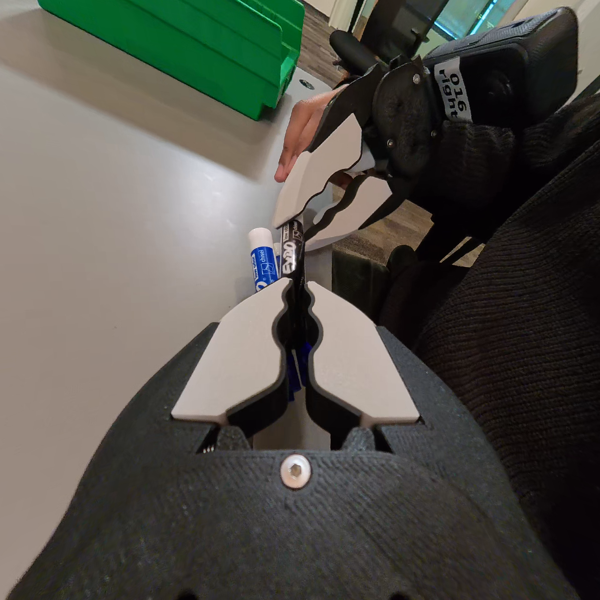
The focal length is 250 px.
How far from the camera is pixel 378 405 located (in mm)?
67

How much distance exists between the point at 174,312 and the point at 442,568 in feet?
0.570

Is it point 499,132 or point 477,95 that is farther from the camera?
point 499,132

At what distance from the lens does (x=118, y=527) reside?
43 millimetres

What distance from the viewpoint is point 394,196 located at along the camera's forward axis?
0.687 ft

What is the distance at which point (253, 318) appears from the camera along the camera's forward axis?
0.098 meters

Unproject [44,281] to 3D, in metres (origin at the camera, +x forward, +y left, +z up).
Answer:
(0.150, 0.153, 0.011)

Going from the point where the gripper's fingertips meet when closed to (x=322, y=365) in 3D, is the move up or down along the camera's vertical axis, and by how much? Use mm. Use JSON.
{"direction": "down", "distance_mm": 29}

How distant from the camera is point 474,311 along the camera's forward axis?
0.218 m

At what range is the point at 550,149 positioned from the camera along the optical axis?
284mm

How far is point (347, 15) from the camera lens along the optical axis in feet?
13.666

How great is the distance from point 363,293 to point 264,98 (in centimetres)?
28.7

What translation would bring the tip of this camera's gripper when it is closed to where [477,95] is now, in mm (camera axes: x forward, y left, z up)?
(7, -108, 114)

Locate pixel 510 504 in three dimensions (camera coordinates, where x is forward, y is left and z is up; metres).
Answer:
(0.049, -0.041, -0.040)

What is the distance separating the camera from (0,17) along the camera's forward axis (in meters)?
0.257

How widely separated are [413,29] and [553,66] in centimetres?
265.0

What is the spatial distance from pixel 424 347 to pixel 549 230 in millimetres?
149

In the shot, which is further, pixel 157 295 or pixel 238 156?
pixel 238 156

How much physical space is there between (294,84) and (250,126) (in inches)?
9.58

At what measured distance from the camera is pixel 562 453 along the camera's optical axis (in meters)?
0.164

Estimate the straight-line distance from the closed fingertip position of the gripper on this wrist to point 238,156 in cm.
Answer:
23.2

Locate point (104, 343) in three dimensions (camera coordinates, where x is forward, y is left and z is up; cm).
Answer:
(14.6, 11.4, -2.5)

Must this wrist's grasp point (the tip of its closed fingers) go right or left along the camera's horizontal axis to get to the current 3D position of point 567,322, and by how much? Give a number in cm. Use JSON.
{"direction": "right", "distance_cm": 19.7}

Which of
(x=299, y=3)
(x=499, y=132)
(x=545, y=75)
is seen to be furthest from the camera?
(x=299, y=3)

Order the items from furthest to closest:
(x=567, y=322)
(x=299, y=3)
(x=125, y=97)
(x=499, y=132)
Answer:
1. (x=299, y=3)
2. (x=499, y=132)
3. (x=125, y=97)
4. (x=567, y=322)
